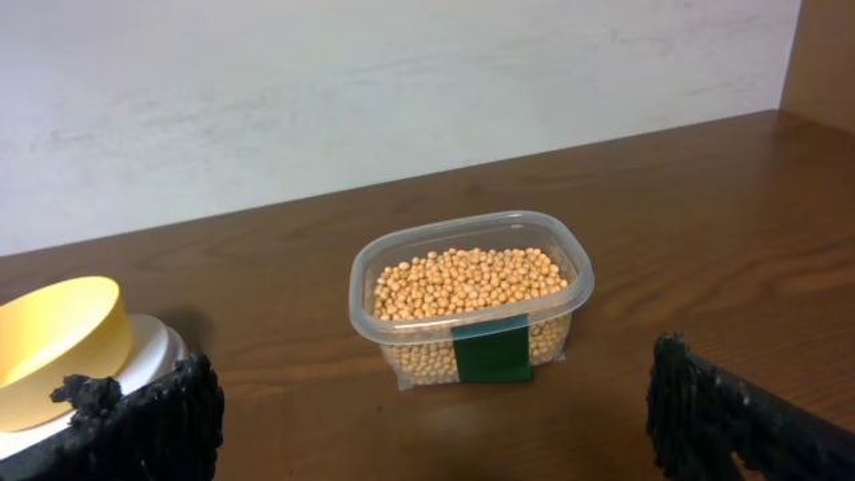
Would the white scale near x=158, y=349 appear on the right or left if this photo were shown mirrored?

right

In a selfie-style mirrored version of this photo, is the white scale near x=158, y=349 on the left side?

no

